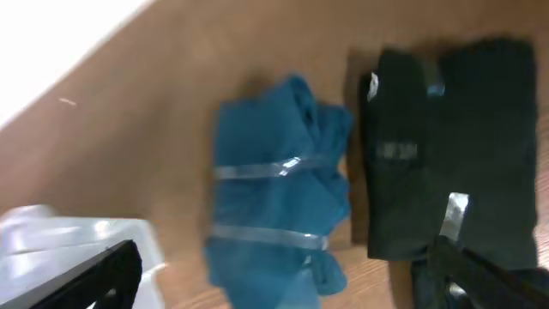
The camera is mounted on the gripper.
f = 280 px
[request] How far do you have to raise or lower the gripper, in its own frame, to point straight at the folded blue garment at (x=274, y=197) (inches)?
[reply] down by 2.5 inches
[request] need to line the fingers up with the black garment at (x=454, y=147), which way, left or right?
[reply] right
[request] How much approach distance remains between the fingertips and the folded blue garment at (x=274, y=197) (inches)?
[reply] approximately 5.2 inches
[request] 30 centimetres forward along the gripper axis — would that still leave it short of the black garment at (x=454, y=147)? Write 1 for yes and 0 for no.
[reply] 0
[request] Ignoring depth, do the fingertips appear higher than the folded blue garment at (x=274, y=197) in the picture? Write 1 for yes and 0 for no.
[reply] 0
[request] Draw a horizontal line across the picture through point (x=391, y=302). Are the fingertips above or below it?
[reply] above
